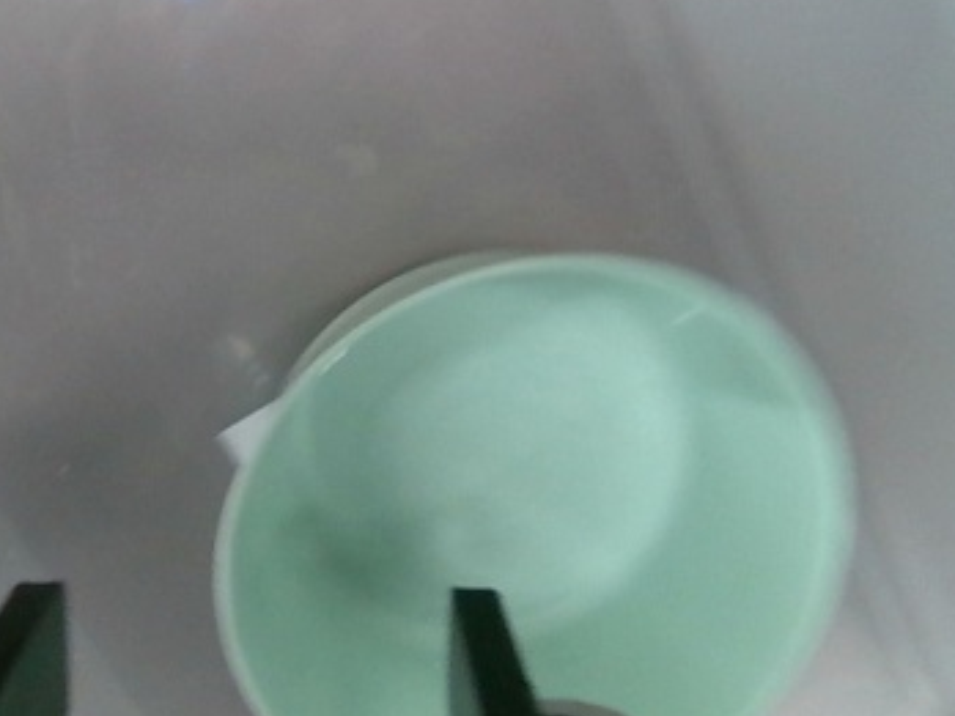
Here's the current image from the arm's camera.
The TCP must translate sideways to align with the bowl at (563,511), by 6.6 cm right.
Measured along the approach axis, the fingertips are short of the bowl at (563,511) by 8.2 cm.
